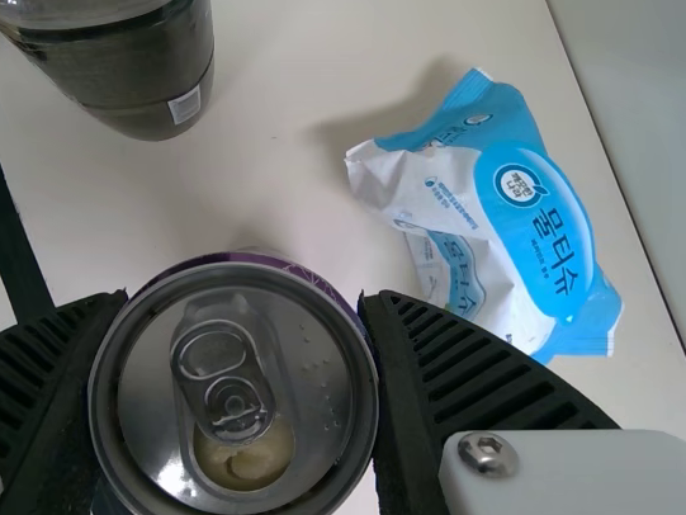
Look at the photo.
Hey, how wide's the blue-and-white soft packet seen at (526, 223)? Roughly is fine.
8 cm
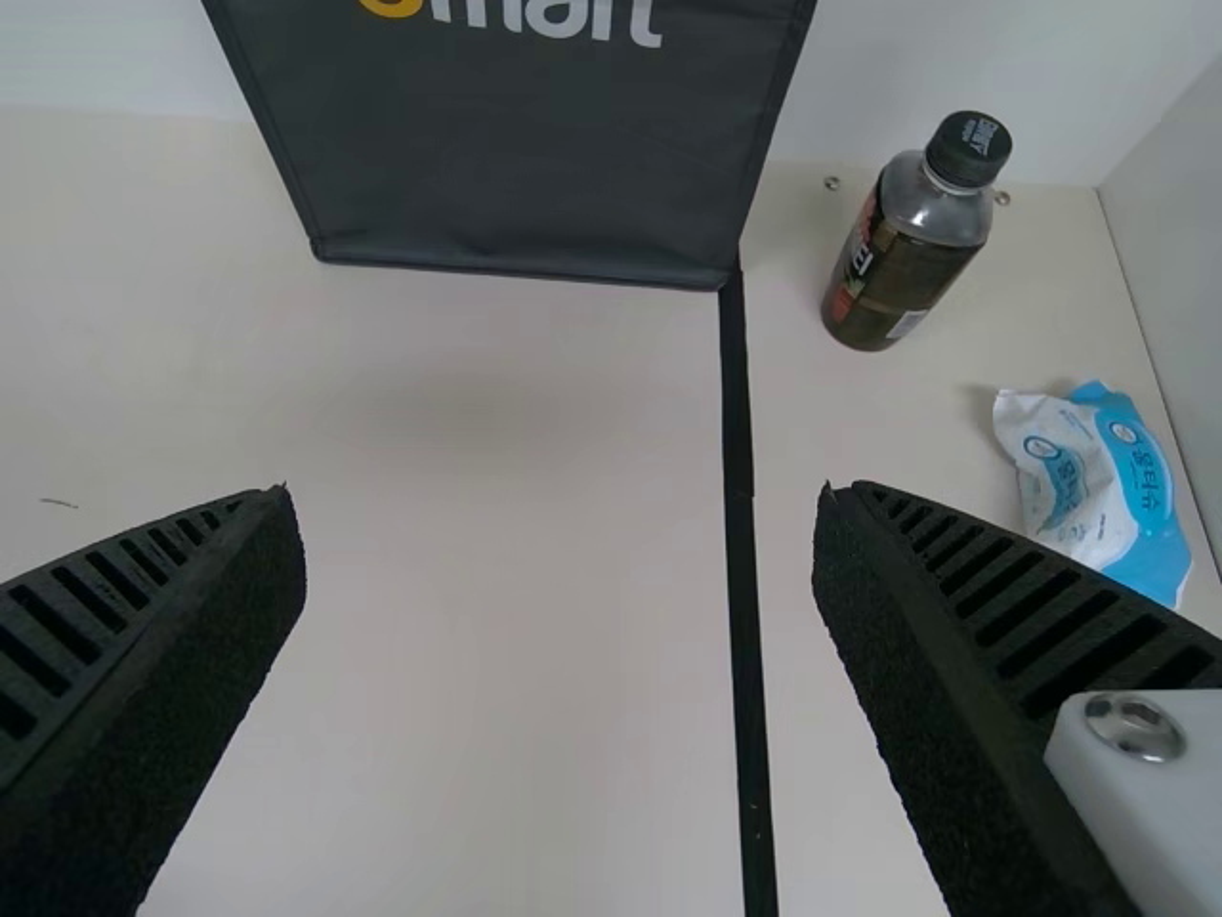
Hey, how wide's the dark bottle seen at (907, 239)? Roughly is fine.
7 cm
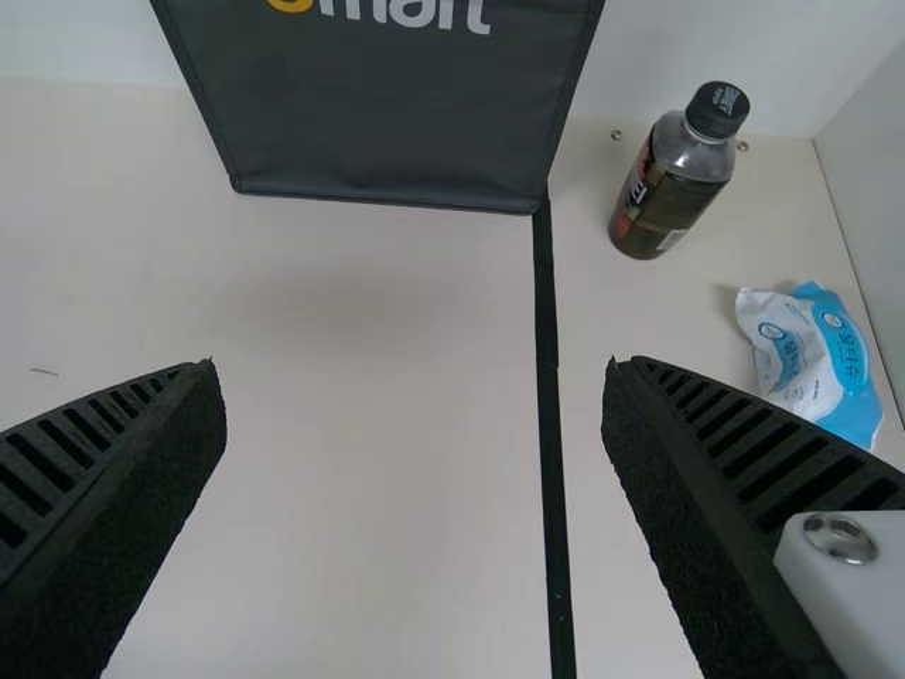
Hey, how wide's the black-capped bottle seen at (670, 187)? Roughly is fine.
7 cm
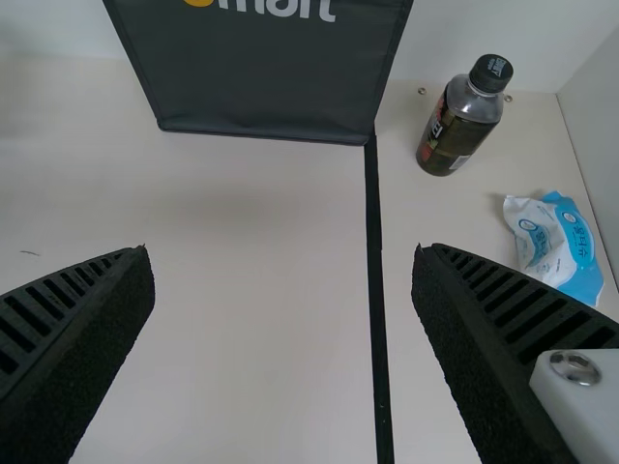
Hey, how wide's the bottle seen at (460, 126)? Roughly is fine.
7 cm
